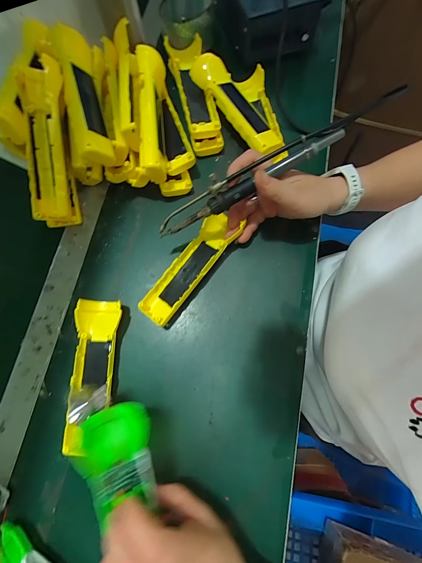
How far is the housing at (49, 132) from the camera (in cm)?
32.0
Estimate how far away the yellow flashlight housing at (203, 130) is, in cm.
39.0
